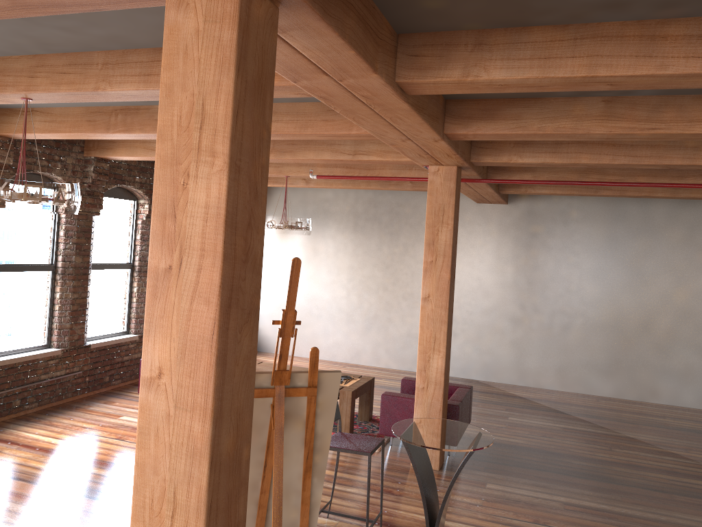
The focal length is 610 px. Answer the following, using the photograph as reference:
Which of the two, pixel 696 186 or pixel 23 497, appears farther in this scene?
pixel 696 186

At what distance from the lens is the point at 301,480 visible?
3.22 m

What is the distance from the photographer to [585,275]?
10.1 metres

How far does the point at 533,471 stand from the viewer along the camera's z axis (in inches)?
246

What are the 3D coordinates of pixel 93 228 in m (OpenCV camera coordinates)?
(-3.42, -0.09, 8.06)

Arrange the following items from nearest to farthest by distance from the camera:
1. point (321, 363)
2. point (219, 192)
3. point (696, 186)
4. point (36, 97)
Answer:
point (219, 192), point (36, 97), point (696, 186), point (321, 363)

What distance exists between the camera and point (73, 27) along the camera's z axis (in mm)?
3583

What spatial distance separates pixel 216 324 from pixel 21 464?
15.9 feet

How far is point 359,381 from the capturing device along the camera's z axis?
7.42m

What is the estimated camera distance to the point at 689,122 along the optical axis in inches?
164

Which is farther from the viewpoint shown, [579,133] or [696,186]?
[696,186]

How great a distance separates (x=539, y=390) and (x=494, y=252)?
94.7 inches

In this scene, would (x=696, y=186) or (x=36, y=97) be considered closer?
(x=36, y=97)

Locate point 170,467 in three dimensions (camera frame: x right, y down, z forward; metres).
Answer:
(-0.60, 0.77, 2.02)

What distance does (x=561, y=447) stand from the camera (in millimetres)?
7137

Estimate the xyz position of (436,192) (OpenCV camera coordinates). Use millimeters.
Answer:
(873, -439, 6213)

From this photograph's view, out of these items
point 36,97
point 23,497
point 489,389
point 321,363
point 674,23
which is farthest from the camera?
point 321,363

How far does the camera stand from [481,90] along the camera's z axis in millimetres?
3413

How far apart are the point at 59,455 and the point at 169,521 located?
4.61 meters

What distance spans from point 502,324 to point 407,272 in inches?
74.7

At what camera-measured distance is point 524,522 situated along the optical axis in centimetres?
505

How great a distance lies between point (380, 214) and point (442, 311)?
5275 mm

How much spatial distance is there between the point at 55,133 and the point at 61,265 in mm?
2247
